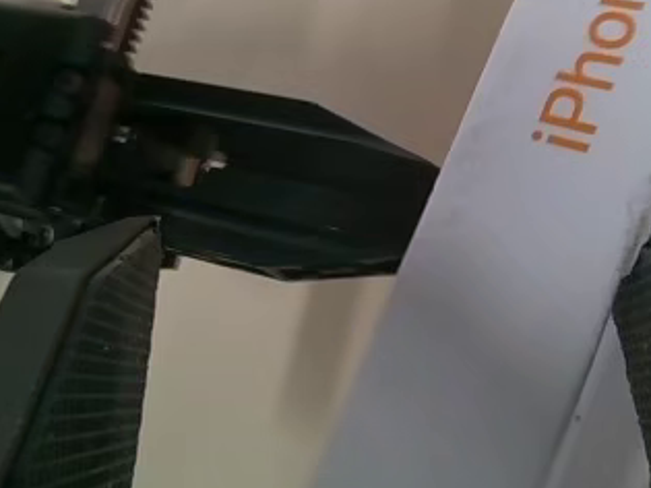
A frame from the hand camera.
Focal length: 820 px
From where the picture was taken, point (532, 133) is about 10 cm away.
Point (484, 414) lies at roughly 10 cm from the camera.
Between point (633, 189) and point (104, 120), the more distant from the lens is point (104, 120).
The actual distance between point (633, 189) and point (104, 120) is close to 9 cm.
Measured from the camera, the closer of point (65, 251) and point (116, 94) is point (65, 251).
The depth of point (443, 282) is 10 cm.
